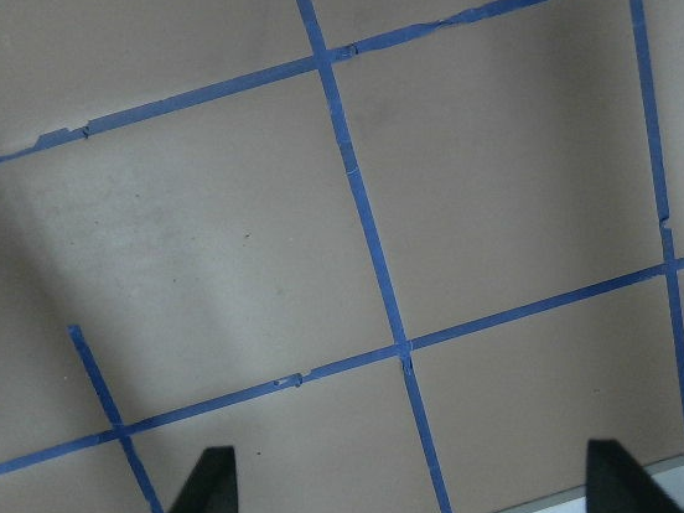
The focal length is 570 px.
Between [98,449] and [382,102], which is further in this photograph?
[98,449]

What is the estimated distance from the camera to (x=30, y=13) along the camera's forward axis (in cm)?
39.6

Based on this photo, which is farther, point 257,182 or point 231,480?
point 257,182

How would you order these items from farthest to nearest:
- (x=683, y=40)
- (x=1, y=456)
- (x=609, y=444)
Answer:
(x=1, y=456), (x=683, y=40), (x=609, y=444)

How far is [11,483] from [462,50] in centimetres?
51.1

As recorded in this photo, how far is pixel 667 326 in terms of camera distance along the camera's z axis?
49.2 cm

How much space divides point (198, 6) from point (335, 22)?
9.5cm

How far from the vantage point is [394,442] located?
1.670 feet

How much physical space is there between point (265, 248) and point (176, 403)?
154mm

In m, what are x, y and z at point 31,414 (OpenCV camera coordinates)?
(-0.253, 0.129, 0.481)

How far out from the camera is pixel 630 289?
48.0 cm

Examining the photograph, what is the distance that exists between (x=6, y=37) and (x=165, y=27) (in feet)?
0.353

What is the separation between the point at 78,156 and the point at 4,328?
15.1 centimetres

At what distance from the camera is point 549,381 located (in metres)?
0.501

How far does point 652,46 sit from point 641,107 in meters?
0.046

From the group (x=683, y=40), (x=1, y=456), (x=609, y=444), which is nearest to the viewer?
(x=609, y=444)

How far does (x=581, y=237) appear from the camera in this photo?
464 mm

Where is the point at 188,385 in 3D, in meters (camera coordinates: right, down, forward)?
(-0.126, 0.107, 0.482)

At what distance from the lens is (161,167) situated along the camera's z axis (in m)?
0.431

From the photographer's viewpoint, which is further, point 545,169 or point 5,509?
point 5,509

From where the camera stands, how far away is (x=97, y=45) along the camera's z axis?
15.92 inches

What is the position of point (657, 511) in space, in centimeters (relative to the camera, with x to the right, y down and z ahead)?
(6.1, 5.0, 10.9)

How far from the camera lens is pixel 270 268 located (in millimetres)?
457
